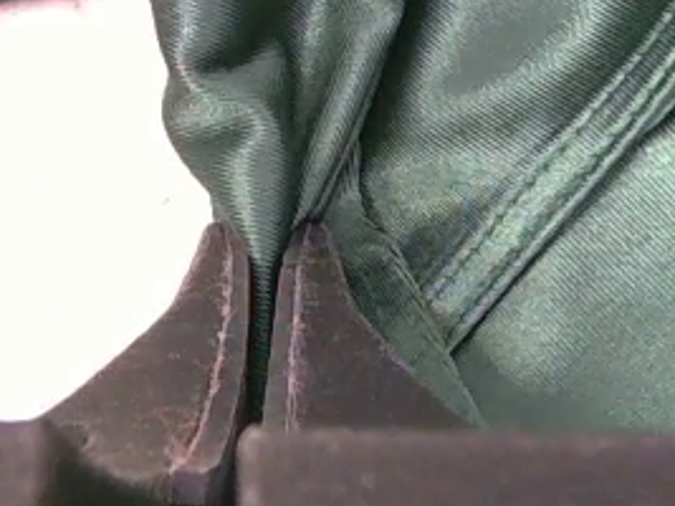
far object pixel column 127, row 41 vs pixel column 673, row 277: pixel column 127, row 41
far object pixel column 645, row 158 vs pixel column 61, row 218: pixel column 61, row 218
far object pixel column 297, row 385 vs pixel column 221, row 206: pixel column 221, row 206
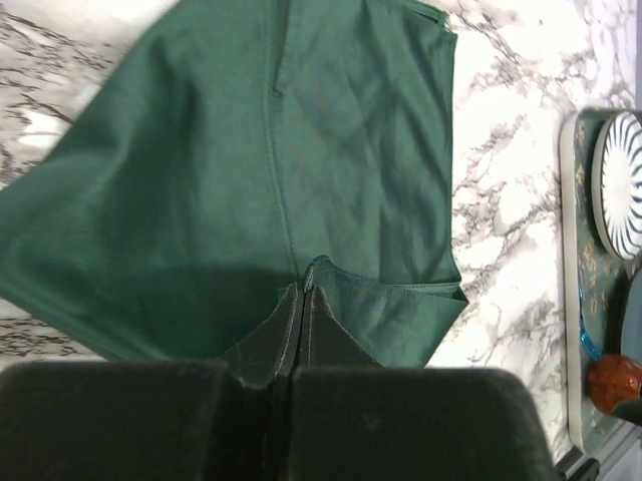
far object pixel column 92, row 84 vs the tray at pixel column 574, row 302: the tray at pixel column 574, row 302
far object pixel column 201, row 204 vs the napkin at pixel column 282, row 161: the napkin at pixel column 282, row 161
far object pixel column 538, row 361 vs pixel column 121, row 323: pixel column 538, row 361
